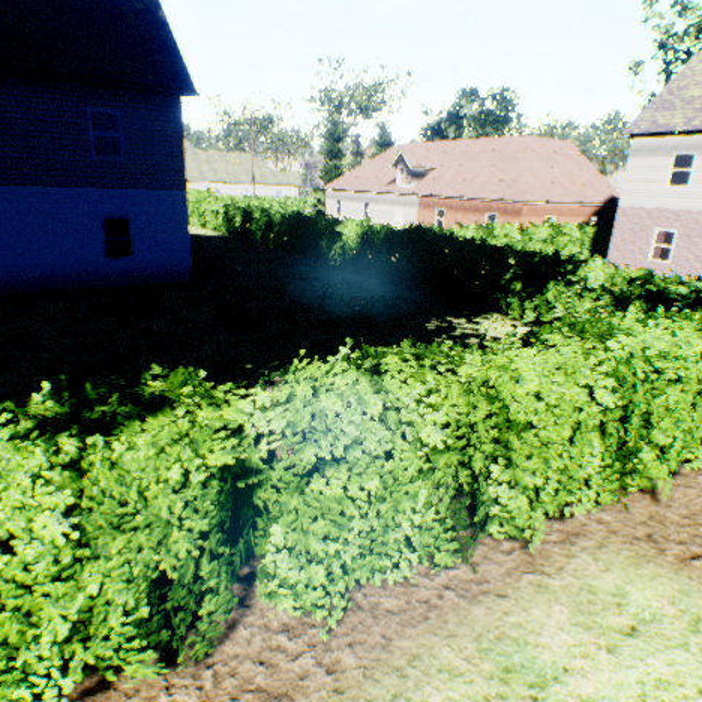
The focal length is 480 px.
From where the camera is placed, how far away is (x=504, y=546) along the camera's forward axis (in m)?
5.79

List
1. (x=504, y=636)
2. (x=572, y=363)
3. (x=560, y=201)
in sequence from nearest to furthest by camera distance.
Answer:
(x=504, y=636) < (x=572, y=363) < (x=560, y=201)

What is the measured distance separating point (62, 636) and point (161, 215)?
17.0 m

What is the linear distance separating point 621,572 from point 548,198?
96.9 feet

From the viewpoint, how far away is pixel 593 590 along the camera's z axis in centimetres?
523

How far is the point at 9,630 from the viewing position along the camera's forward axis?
320 cm

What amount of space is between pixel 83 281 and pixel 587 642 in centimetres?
1810

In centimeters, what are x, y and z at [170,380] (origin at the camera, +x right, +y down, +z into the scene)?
(-168, 27, 444)

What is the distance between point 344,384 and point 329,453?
1.04 meters

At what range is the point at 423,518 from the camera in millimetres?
5008

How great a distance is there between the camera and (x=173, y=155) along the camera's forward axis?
17476 millimetres

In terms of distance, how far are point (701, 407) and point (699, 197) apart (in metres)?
20.4

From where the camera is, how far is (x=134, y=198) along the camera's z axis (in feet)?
56.5

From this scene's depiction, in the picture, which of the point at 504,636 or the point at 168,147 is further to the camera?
the point at 168,147

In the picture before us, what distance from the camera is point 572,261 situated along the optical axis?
14369 mm

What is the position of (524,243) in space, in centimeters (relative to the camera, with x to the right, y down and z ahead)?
(920, -573, 2549)

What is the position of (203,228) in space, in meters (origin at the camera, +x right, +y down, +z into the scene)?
(-12.18, -10.12, 39.19)

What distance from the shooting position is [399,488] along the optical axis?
448cm

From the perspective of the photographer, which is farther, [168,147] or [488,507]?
[168,147]

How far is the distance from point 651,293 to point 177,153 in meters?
16.0

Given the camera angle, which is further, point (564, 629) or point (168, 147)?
point (168, 147)

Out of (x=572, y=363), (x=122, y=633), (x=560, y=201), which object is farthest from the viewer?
(x=560, y=201)

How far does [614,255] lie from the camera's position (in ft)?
84.0
